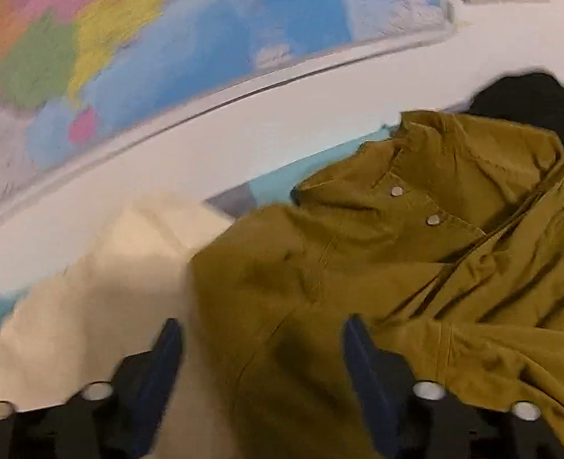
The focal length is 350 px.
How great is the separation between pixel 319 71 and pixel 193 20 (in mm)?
138

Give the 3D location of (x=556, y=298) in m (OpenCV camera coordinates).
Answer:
(0.216, 0.052, 0.210)

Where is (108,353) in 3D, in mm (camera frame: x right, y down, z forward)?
(-114, 83, 203)

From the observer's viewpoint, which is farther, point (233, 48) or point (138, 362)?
point (233, 48)

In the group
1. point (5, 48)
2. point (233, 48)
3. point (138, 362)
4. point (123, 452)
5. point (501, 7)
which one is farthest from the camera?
point (501, 7)

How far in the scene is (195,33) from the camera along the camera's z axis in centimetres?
26.4

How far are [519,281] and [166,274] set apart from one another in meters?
0.272

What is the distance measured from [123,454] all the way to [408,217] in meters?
0.301

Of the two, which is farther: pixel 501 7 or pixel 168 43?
pixel 501 7

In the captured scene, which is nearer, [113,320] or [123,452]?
[123,452]

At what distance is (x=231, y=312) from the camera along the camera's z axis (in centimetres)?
19.5

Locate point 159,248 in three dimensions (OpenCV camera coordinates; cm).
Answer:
(-9.6, 1.5, 26.4)

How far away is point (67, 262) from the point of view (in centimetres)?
34.7

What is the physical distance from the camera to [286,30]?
0.295m

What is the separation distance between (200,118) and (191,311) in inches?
7.34

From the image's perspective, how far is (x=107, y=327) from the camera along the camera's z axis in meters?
0.215

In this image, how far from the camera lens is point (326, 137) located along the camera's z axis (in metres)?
0.389

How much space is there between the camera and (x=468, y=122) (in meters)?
0.331

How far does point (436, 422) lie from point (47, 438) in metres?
0.088

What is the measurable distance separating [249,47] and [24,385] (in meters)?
0.349

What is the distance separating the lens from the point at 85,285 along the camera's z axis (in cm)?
24.2

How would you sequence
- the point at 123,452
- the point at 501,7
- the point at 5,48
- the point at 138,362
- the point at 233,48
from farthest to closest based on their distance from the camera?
the point at 501,7 → the point at 233,48 → the point at 5,48 → the point at 138,362 → the point at 123,452

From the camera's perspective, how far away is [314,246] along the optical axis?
290 millimetres
